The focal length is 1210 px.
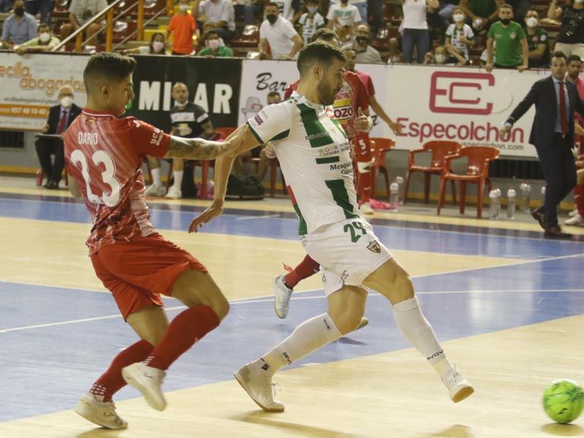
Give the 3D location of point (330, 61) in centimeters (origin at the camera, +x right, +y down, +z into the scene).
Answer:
(22, -89, 688)

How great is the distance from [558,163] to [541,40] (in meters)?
5.18

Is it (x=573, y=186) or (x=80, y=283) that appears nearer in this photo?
(x=80, y=283)

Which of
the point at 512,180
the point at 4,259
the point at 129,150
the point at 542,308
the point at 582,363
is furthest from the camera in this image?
the point at 512,180

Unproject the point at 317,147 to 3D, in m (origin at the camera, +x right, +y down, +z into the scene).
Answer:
(0.14, -0.40, 6.85)

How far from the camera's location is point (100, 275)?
6317 mm

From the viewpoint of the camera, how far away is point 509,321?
33.5 feet

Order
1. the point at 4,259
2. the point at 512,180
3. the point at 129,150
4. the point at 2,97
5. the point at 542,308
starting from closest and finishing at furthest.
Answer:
the point at 129,150
the point at 542,308
the point at 4,259
the point at 512,180
the point at 2,97

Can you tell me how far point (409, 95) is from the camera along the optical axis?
877 inches

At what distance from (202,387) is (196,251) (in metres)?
7.11

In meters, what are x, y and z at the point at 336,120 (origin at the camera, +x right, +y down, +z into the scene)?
(0.26, -0.59, 7.20)

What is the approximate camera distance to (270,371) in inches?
267

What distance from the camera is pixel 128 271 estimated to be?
20.1ft

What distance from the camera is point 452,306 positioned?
11.0m

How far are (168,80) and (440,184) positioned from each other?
618 cm

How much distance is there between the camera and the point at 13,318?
377 inches

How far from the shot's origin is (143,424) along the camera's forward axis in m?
6.29

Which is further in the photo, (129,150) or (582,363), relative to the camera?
(582,363)

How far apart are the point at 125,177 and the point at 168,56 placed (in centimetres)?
1868

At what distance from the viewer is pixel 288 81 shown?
23166 millimetres

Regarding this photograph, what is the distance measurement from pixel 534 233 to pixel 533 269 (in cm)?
449

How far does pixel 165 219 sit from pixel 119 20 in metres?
12.6

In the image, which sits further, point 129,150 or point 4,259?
point 4,259
